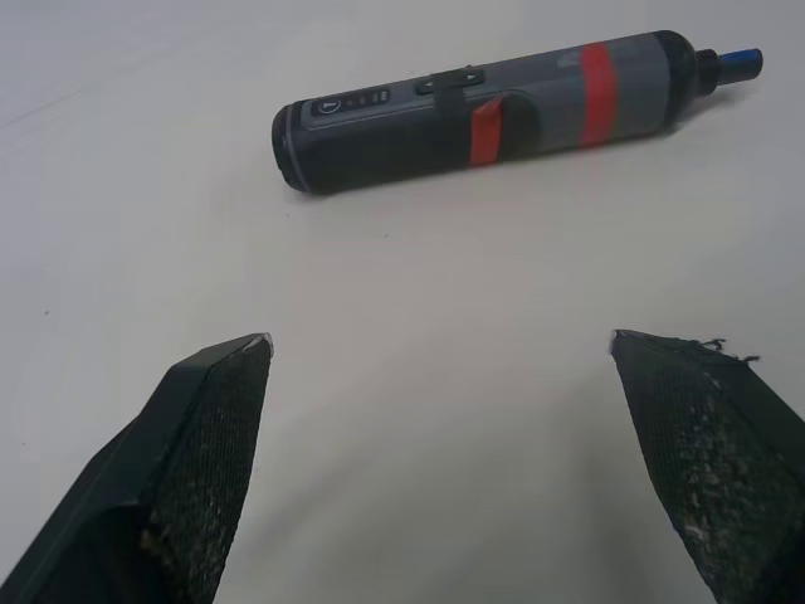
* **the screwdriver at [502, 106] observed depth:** 16.4 cm
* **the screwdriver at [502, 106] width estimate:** 3.2 cm
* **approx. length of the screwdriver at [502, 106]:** 17.0 cm
